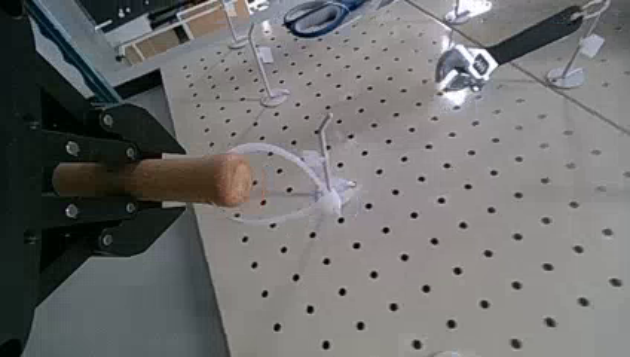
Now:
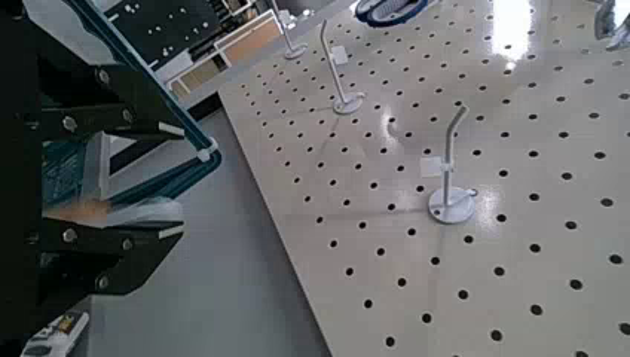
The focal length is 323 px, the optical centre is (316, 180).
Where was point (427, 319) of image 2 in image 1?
[297, 278]
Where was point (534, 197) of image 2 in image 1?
[395, 192]
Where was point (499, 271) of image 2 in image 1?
[357, 246]
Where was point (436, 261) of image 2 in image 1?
[313, 235]
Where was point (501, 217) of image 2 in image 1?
[368, 206]
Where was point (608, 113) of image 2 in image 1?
[461, 135]
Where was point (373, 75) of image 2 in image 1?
[300, 76]
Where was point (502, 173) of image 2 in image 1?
[379, 171]
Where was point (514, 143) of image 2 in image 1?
[393, 149]
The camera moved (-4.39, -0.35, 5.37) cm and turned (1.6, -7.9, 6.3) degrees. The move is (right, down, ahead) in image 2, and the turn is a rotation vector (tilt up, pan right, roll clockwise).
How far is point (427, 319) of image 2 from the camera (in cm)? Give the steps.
Same point in image 1: (297, 278)
Lens distortion: small
With the camera's turn undone = (297, 278) rotated by (-1.6, 7.9, -6.3) degrees = (353, 287)
Parallax in x = 353 - 427 = -74 px
Pixels from centre = 353 - 316 = 37 px
Depth = (focal length * move right - pixels from centre * move ahead) / parallax = (323 * (-4.39) - 37 * 5.37) / (-74) = (-1417.97 - 198.69) / (-74) = -1616.66 / (-74) = 21.8 cm
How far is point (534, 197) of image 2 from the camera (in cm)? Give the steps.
Same point in image 1: (395, 192)
Lens distortion: small
With the camera's turn undone = (395, 192) rotated by (-1.6, 7.9, -6.3) degrees = (446, 190)
Parallax in x = 446 - 534 = -88 px
Pixels from centre = 446 - 316 = 130 px
Depth = (focal length * move right - pixels from centre * move ahead) / parallax = (323 * (-4.39) - 130 * 5.37) / (-88) = (-1417.97 - 698.1) / (-88) = -2116.07 / (-88) = 24.0 cm
